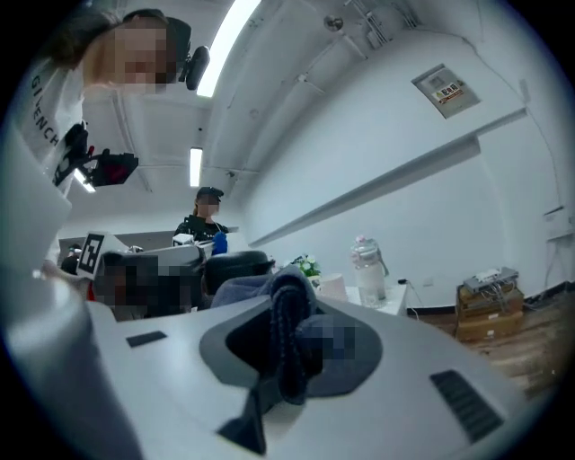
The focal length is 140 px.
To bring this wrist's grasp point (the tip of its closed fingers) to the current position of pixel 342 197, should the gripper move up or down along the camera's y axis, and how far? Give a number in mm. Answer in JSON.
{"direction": "up", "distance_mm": 447}

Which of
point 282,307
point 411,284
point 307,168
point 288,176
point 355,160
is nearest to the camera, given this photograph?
point 282,307

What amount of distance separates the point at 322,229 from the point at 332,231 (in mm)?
173

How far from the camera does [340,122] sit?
1.408 meters

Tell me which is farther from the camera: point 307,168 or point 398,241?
point 307,168

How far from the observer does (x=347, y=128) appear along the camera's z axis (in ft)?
4.471

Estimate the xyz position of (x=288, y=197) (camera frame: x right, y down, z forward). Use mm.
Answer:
(-41, -559, 2352)

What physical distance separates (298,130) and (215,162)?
6.707 feet

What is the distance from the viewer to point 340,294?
1.310 feet

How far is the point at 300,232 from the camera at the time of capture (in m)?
2.342

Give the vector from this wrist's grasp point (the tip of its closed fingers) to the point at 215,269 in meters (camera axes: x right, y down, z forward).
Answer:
(-0.083, -0.005, 0.039)

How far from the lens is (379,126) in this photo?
1072mm

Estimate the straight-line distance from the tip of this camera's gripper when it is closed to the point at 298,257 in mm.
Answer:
2324

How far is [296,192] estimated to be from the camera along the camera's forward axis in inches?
85.49

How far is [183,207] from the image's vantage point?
10.833 ft

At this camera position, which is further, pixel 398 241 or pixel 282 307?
pixel 398 241

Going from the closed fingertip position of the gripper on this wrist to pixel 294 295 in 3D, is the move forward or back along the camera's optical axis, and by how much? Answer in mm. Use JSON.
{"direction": "back", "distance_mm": 21}

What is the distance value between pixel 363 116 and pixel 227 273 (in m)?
1.917

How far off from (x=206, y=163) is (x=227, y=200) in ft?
5.033

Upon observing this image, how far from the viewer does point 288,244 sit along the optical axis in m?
2.642

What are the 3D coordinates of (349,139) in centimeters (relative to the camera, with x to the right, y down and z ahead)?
(69.0, -106.5, 137.5)

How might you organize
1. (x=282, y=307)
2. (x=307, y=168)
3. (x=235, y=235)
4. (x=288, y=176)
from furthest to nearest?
(x=288, y=176) → (x=307, y=168) → (x=235, y=235) → (x=282, y=307)

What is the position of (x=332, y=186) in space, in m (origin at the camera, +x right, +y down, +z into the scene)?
(0.530, -0.540, 1.642)

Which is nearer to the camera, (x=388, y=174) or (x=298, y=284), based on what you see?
(x=298, y=284)

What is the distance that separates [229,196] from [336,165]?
3602 mm

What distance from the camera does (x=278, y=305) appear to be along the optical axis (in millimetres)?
83

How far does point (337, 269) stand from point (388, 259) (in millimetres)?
717
